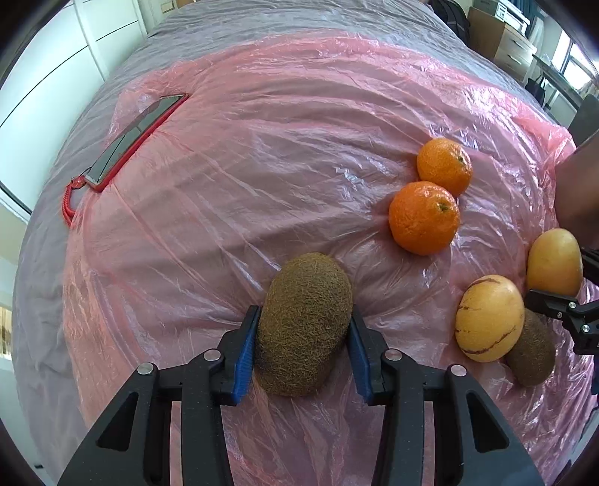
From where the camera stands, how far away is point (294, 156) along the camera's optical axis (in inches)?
5.47

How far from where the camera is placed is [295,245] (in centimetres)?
12.2

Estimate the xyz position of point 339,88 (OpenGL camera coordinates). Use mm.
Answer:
(33, 141, -159)

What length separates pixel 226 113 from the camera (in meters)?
0.16

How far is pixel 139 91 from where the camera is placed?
0.22 meters

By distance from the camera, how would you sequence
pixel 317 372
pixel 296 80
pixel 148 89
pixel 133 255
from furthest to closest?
1. pixel 148 89
2. pixel 296 80
3. pixel 133 255
4. pixel 317 372

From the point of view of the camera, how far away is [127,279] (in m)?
0.11

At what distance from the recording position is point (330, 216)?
129mm

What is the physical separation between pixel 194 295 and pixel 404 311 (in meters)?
0.12

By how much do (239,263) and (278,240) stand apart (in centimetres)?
2.4

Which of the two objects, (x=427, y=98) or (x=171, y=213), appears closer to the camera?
(x=171, y=213)

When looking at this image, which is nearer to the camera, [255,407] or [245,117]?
[255,407]

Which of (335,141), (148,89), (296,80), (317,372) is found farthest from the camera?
(148,89)

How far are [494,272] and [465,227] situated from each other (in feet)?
0.13

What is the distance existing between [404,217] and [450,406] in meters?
0.10

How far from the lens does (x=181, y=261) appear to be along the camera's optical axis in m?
0.12

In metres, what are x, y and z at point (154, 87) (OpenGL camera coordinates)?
(-0.216, 0.245, -0.222)

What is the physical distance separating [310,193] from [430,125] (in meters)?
0.13

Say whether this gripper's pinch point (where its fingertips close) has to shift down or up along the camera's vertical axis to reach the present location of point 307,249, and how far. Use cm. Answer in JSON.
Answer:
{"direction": "up", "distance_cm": 3.6}

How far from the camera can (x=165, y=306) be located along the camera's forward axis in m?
0.11

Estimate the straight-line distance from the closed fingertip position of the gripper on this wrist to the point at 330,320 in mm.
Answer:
43

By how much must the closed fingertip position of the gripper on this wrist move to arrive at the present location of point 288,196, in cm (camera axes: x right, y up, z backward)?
(-0.7, 6.7, 0.0)

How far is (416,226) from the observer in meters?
0.11

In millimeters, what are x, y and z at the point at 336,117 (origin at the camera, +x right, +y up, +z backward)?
(27, 101, -149)

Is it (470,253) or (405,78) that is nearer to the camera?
(470,253)

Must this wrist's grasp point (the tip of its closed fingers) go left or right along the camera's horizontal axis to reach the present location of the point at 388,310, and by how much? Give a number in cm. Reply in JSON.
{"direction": "right", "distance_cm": 4.9}
